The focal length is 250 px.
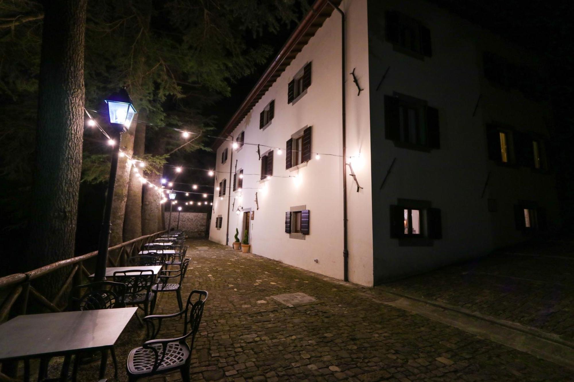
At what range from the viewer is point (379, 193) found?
670cm

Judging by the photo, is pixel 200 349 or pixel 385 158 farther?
pixel 385 158

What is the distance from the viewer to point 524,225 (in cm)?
935

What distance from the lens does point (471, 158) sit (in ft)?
28.0

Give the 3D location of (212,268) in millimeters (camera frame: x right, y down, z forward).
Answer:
(-2529, 2641, 8648)

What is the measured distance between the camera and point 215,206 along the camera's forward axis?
22609 millimetres

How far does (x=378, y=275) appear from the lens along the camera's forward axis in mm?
6395

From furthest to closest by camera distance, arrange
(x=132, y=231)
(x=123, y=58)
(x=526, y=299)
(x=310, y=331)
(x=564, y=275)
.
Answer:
(x=132, y=231) → (x=123, y=58) → (x=564, y=275) → (x=526, y=299) → (x=310, y=331)

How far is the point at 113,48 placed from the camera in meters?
7.20

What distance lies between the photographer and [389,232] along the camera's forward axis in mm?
6680

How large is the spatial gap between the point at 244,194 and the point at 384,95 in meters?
10.2

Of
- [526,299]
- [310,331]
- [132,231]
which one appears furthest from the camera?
[132,231]

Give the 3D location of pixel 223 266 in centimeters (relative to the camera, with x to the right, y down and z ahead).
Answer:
(-228, 272, 919)

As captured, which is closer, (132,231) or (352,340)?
(352,340)

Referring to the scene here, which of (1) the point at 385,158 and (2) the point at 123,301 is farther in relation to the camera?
(1) the point at 385,158

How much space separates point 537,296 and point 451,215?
3237 mm

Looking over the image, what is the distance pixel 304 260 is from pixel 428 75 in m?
7.30

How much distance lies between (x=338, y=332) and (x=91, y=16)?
9154mm

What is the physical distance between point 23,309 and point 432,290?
22.6 ft

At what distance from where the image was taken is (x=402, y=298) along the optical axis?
557 centimetres

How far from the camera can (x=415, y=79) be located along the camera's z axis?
784cm

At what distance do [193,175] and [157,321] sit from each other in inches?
1013

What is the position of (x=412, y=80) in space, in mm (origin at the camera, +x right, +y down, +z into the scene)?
(3848, -3388, 7789)
